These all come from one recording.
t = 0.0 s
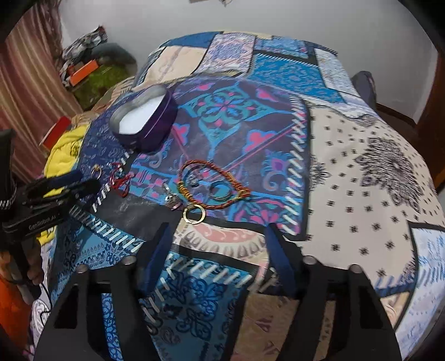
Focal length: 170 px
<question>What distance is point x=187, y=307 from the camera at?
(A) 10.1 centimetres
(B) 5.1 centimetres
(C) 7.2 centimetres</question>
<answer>A</answer>
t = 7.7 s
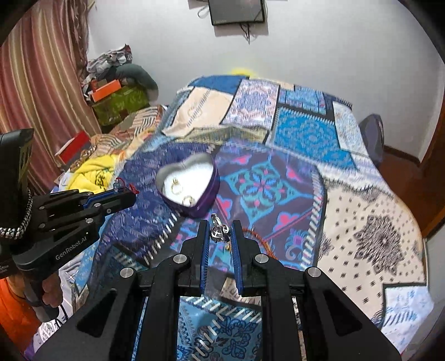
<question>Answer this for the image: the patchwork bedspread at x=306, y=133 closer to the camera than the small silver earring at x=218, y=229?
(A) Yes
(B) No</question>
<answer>B</answer>
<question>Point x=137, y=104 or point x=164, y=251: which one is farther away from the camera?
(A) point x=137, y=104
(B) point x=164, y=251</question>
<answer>A</answer>
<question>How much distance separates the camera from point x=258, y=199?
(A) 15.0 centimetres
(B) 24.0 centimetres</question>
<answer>B</answer>
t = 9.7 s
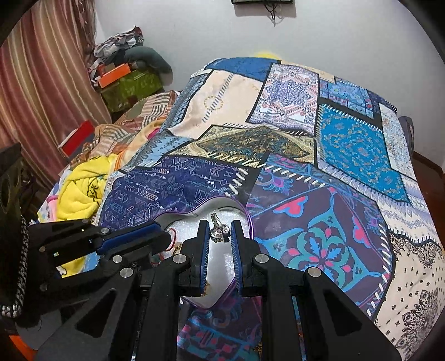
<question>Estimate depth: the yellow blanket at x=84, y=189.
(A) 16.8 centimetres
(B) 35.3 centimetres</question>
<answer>B</answer>
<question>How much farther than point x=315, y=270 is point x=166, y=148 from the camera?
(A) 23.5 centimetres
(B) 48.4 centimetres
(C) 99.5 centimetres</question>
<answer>A</answer>
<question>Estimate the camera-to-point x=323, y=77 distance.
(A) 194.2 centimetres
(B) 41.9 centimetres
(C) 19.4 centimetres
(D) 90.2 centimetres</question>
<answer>B</answer>
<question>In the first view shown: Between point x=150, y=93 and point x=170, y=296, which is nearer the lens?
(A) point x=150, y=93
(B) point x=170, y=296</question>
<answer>B</answer>
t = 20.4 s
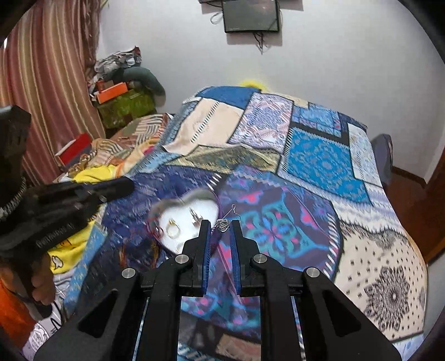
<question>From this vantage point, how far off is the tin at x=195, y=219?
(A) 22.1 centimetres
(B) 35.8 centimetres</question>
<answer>A</answer>
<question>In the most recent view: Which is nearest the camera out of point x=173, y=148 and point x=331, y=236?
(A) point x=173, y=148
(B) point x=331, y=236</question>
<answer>B</answer>
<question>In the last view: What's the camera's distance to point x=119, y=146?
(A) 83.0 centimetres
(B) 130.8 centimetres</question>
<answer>A</answer>
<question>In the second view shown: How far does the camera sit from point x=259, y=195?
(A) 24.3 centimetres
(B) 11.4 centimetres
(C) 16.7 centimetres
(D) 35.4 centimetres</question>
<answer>A</answer>
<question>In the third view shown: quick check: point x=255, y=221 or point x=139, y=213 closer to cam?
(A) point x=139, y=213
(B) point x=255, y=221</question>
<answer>B</answer>
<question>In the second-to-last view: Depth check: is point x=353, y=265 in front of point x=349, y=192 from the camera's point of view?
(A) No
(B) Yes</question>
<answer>B</answer>
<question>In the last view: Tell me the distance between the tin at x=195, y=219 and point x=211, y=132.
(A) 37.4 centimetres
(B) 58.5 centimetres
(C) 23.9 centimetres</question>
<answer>A</answer>
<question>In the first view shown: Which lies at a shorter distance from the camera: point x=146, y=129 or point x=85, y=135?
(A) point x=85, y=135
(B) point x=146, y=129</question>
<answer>B</answer>
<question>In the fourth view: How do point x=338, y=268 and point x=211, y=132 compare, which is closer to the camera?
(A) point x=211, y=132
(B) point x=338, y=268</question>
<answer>B</answer>
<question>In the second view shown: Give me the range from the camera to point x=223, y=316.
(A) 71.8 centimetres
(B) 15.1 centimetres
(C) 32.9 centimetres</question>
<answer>B</answer>
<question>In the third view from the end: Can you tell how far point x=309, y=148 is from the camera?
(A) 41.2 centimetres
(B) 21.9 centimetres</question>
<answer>A</answer>
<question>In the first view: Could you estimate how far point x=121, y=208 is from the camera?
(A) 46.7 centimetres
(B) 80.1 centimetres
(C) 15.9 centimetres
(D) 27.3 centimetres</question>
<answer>C</answer>
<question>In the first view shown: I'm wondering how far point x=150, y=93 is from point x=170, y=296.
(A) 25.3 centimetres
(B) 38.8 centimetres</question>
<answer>A</answer>
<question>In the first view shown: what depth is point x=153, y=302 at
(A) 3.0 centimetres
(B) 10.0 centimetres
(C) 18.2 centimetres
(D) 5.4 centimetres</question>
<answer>B</answer>
